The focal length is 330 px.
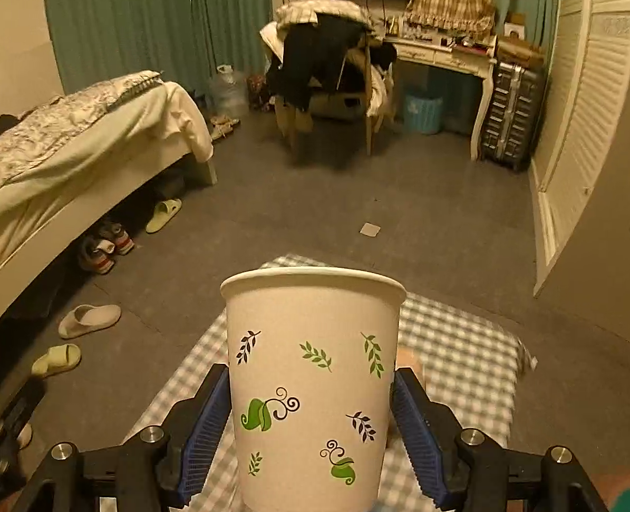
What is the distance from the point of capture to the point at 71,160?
877mm

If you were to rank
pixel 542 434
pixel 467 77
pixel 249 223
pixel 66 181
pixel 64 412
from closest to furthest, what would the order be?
1. pixel 542 434
2. pixel 64 412
3. pixel 66 181
4. pixel 249 223
5. pixel 467 77

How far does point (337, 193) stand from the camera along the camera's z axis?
1577 millimetres

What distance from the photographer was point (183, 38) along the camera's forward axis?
258.4cm

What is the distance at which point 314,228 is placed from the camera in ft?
4.514

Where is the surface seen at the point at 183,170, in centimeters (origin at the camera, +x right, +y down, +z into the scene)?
(-74.3, -50.4, 171.2)

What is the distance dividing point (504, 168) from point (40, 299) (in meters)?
2.704

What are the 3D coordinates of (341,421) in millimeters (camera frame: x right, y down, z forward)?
(8, 47, 84)

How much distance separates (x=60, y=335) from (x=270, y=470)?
1.325 m

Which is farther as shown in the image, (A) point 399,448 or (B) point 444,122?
(B) point 444,122

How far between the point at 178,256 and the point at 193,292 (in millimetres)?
235

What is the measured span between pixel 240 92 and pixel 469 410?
2705 millimetres

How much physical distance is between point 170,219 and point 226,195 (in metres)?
0.308

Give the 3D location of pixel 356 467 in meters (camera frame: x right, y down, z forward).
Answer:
(0.013, 0.064, 0.084)

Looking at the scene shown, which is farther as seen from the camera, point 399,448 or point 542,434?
point 542,434

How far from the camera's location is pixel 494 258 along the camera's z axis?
1239 mm

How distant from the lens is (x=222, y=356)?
1.240ft

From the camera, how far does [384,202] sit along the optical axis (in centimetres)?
152.0

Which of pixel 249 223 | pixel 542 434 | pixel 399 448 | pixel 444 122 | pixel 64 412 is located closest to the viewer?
pixel 399 448

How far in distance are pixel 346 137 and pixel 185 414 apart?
7.215 ft

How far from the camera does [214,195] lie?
1.600 m

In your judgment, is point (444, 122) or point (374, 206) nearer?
point (374, 206)

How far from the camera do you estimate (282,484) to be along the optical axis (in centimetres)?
7.8
